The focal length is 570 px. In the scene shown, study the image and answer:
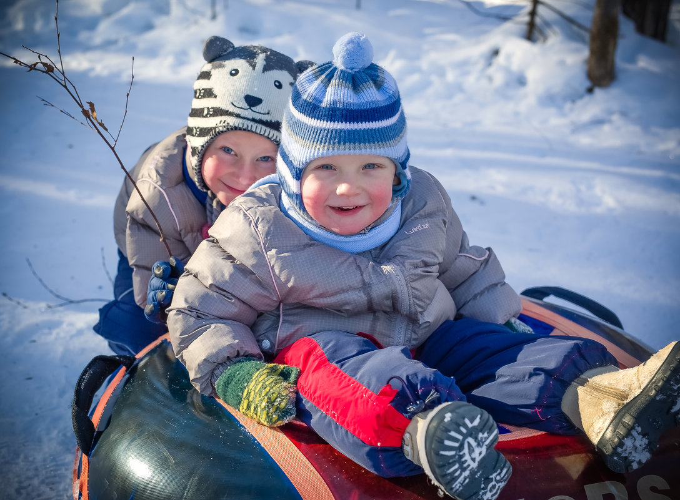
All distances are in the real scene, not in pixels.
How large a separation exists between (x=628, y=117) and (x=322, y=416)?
15.1ft

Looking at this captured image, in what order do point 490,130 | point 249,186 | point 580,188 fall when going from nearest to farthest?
1. point 249,186
2. point 580,188
3. point 490,130

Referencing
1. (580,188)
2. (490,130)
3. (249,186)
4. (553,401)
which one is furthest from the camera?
(490,130)

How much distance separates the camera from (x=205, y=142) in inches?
79.3

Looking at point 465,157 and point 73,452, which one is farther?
point 465,157

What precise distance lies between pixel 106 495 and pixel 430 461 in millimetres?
858

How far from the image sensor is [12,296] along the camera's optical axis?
2.89m

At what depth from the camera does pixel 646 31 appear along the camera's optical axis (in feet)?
19.3

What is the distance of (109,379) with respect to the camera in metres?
2.23

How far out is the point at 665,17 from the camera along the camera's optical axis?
5766 mm

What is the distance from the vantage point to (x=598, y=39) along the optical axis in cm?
499

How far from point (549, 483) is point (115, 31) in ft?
21.2

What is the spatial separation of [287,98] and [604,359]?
136 cm

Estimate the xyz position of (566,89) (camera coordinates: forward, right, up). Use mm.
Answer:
(5156, 2065, 1464)

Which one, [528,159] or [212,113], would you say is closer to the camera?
[212,113]

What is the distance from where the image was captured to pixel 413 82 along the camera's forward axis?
5.38 m

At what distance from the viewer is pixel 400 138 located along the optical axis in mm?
1616

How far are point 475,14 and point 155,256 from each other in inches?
229

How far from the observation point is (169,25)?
6.28 meters

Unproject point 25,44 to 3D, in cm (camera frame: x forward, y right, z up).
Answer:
(578, -321, 210)

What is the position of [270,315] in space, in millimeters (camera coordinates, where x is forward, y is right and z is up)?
(1672, -204, -194)

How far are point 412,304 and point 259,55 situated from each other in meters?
1.10

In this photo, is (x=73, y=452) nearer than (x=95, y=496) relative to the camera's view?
No
